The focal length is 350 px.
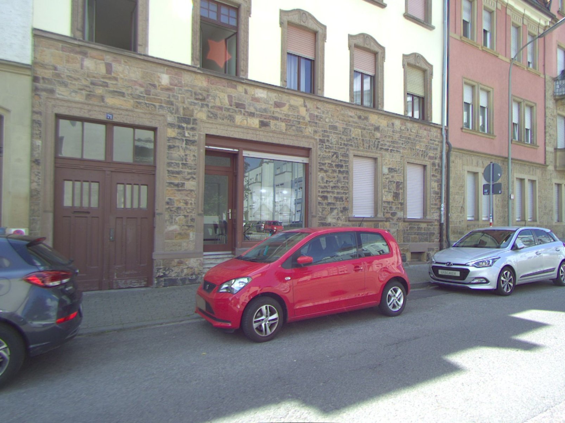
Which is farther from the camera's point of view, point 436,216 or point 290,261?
point 436,216

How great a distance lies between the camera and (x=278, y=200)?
374 inches

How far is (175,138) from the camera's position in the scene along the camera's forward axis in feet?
26.1

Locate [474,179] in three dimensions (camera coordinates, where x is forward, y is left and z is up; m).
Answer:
(13.50, -7.65, 1.23)

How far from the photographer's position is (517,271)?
740cm

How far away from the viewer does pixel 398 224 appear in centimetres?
1129

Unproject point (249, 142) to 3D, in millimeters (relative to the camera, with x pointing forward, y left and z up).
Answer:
(9008, 843, 1700)

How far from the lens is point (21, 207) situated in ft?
21.6

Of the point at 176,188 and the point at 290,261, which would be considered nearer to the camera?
the point at 290,261

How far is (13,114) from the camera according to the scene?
21.5 feet

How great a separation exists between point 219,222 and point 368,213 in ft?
15.5

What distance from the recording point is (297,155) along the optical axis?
31.8 feet

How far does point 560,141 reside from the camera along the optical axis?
1726 cm

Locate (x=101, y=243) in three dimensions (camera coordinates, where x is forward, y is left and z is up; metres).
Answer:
(7.39, 3.72, -0.64)

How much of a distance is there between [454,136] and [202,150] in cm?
970

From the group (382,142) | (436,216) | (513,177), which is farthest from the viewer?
(513,177)

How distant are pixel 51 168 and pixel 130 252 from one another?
216 centimetres

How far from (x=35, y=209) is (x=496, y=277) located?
30.4 feet

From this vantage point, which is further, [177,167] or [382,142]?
[382,142]

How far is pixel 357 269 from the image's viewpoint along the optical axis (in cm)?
536

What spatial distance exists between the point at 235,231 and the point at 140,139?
354 cm

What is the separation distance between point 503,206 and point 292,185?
9.51m

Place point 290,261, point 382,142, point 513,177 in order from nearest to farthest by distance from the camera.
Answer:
point 290,261, point 382,142, point 513,177
